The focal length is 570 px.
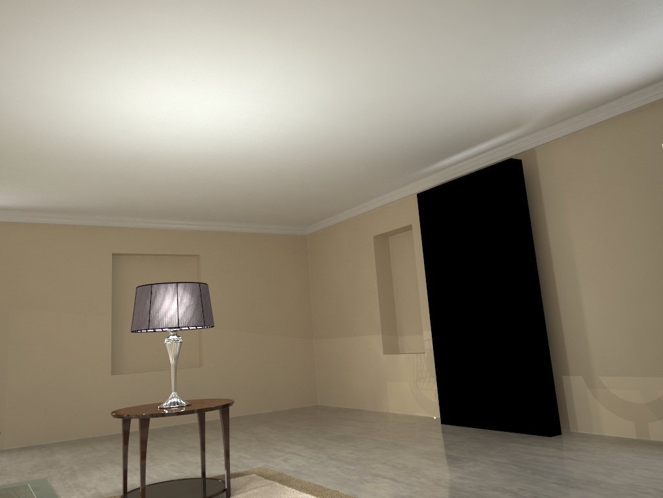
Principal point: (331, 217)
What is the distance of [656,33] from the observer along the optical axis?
323cm

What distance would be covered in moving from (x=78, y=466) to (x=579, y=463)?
3.59 metres

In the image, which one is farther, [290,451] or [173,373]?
[290,451]

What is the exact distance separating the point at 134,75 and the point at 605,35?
2.68 m

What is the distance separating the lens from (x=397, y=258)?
6.59 m

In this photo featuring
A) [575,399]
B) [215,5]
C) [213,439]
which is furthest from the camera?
[213,439]

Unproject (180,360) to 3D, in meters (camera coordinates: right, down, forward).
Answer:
(-1.78, 1.68, 6.78)

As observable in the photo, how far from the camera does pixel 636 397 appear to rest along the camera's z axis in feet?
13.0

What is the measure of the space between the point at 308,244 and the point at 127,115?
4.31 m

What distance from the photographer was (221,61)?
3198mm

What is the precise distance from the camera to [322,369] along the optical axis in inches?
292

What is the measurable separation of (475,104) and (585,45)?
896 mm

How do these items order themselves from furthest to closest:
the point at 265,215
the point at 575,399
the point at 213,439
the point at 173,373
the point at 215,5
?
the point at 265,215 > the point at 213,439 > the point at 575,399 > the point at 173,373 > the point at 215,5

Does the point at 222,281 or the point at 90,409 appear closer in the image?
the point at 90,409

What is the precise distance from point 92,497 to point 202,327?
46.6 inches

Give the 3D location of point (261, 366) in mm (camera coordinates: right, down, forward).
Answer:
(-876, 1840, 7149)

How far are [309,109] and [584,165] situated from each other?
7.07 ft

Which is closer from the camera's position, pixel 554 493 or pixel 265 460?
pixel 554 493

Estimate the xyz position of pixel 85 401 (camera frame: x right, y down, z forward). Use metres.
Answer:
(-2.58, 1.93, 6.03)

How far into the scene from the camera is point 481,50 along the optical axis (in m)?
3.29

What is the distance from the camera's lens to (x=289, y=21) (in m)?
2.85

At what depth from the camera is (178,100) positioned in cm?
366

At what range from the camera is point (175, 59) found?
3147mm
